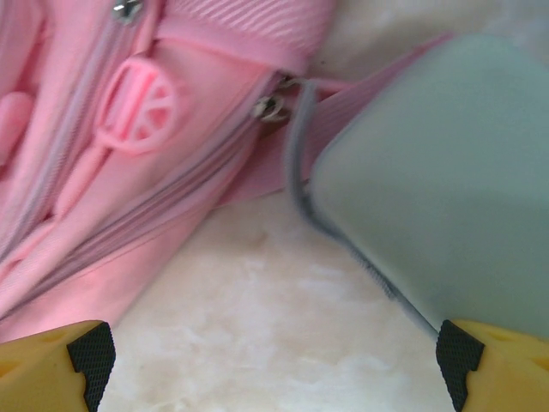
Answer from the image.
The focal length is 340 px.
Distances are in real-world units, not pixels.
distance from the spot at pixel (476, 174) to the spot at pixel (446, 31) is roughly 7 cm
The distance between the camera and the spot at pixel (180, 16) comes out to 12 cm.
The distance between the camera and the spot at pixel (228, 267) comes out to 16 cm.
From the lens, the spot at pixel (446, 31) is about 14 cm away.
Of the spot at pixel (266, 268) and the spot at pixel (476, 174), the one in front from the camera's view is the spot at pixel (476, 174).
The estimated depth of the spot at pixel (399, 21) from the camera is 14 cm.
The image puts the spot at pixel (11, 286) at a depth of 13 cm.
